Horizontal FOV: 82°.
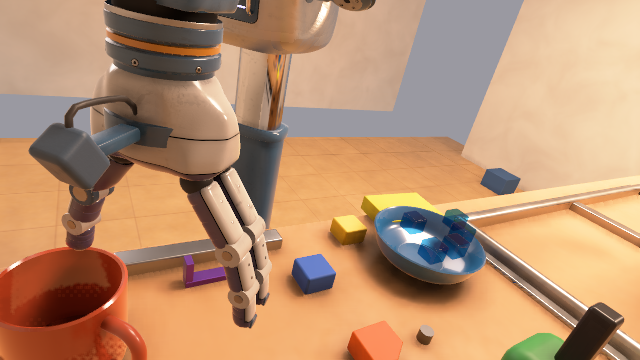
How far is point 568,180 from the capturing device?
3188 millimetres

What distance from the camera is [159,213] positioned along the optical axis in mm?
2043

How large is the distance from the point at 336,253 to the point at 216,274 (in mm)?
172

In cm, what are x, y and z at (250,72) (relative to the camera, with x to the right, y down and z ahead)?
(-18.0, -27.8, 95.0)

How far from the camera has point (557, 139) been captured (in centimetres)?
324.3

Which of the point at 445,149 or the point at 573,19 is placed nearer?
the point at 573,19

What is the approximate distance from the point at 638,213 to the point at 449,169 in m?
2.769

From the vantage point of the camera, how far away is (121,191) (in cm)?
215.6

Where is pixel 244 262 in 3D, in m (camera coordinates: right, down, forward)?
(-0.048, 0.052, 0.233)

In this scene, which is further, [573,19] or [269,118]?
[573,19]

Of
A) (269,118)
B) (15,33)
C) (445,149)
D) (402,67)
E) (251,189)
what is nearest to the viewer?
(269,118)

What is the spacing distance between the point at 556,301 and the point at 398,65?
4838mm

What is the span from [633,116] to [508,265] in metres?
3.103

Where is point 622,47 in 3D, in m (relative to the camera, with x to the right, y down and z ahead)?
(2.315, -1.014, 2.809)

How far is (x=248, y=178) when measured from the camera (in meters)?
1.077

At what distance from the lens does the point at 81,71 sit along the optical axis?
324.5 cm

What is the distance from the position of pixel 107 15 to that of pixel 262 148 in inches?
33.46

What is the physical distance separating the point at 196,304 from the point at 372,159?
3139mm

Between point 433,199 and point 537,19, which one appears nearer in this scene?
point 433,199

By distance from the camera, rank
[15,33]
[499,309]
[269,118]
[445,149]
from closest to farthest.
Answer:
[499,309] < [269,118] < [15,33] < [445,149]

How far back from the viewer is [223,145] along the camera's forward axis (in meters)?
0.210

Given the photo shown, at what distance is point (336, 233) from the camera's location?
0.547m

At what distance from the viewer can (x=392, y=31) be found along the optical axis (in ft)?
15.279
